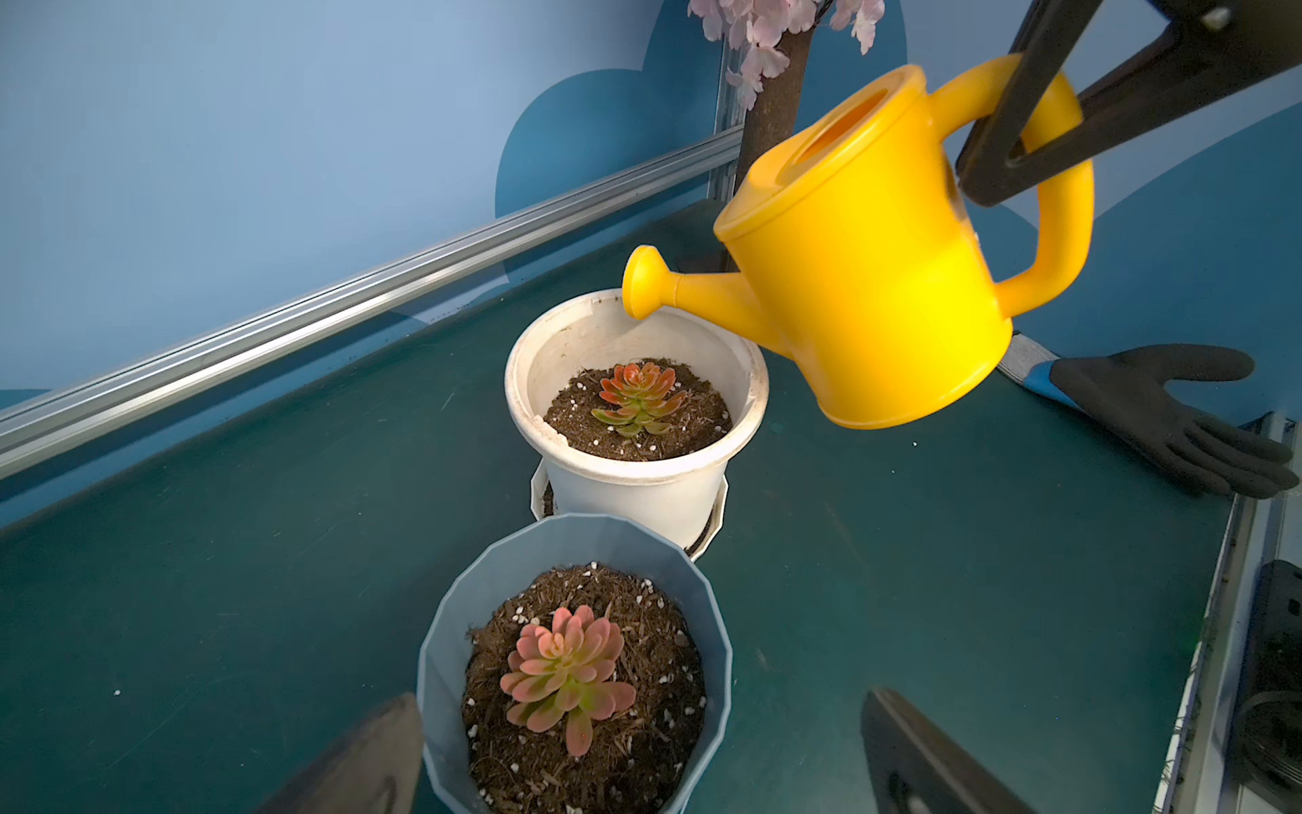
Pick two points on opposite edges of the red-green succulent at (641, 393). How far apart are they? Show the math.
Actual size: about 5.0 cm
Opposite edges: (628, 438), (651, 363)
Size in the image = sqrt((651 - 628)^2 + (438 - 363)^2) = 78 px
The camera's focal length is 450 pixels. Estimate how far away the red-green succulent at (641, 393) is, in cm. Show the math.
Depth = focal length * actual size / size in the image = 450 * 5.0 / 78 = 28.8 cm
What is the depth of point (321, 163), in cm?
40.9
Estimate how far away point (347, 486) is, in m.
0.396
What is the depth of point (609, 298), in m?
0.328
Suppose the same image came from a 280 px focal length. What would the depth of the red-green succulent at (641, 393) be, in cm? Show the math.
Depth = focal length * actual size / size in the image = 280 * 5.0 / 78 = 17.9 cm
